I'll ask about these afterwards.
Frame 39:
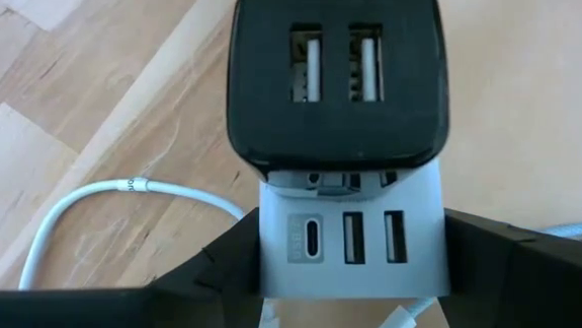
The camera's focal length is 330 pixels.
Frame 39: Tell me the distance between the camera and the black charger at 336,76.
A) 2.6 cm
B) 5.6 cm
B)
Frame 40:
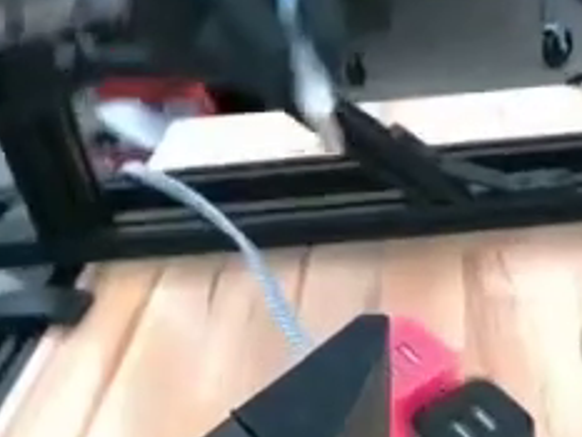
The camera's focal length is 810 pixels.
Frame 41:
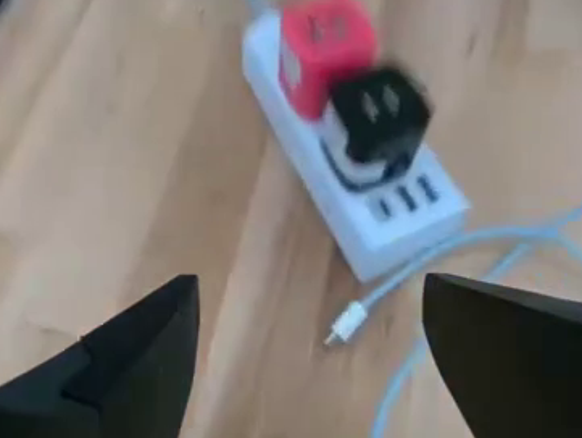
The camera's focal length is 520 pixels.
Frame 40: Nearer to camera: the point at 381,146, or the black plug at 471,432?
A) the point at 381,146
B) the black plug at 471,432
B)
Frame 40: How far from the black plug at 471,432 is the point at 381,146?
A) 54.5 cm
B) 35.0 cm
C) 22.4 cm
C)
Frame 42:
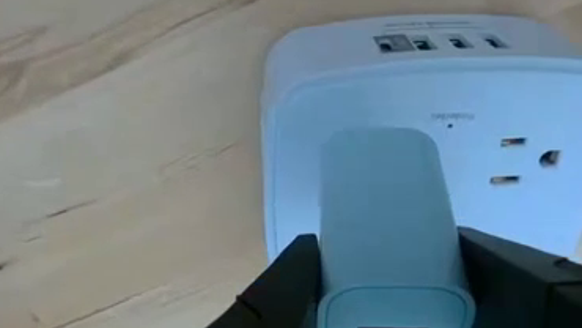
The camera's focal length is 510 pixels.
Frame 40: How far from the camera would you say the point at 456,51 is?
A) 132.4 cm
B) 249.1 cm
B)
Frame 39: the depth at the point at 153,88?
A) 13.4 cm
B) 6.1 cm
A)
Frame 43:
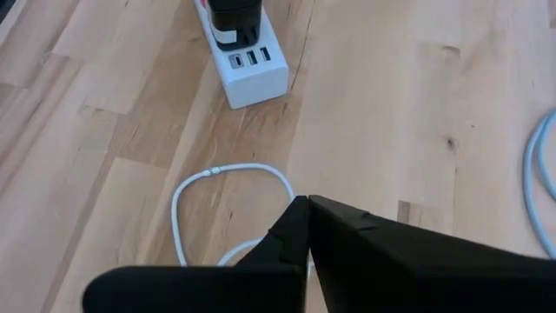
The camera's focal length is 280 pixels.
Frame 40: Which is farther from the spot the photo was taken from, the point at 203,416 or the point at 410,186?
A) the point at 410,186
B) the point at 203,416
A)
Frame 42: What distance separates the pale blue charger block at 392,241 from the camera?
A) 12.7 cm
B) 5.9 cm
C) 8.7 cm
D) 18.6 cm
C)
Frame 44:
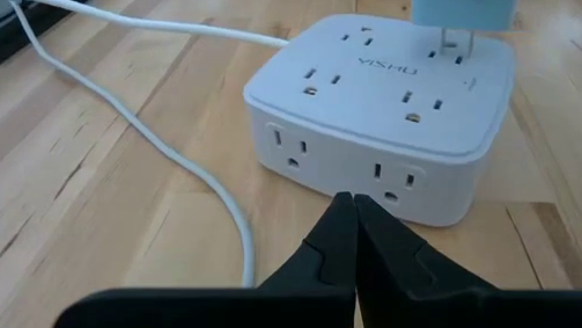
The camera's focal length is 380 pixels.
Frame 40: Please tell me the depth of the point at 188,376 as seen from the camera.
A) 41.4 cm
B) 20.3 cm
A)
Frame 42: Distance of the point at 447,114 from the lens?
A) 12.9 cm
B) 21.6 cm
A)
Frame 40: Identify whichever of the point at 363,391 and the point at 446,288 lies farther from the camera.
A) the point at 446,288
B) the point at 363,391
A)
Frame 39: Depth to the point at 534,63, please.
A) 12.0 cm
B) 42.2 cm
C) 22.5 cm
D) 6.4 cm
A)
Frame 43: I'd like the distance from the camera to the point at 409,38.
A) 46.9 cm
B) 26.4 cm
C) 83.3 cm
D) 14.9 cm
B)
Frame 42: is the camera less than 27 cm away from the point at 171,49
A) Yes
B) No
A)
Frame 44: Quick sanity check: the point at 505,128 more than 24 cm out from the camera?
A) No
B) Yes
A)
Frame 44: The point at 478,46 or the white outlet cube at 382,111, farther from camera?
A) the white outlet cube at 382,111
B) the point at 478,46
B)
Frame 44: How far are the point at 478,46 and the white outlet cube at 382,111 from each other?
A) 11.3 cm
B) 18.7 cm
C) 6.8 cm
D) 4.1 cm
C)
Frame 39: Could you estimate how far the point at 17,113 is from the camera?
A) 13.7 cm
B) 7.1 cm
A)
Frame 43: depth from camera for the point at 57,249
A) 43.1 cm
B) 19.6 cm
B)
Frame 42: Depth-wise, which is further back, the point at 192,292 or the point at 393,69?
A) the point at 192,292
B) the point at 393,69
A)
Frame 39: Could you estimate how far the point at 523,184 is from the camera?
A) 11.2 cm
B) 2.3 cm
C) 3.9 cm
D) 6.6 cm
A)
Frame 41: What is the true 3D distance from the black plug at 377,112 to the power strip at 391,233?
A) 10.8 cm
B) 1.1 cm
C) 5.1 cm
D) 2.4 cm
C)
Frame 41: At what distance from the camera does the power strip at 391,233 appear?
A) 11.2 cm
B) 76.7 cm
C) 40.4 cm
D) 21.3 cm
D)
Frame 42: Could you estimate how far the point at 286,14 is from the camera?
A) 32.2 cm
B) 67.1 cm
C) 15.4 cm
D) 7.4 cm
C)
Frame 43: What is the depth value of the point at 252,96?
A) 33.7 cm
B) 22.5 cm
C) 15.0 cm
B)
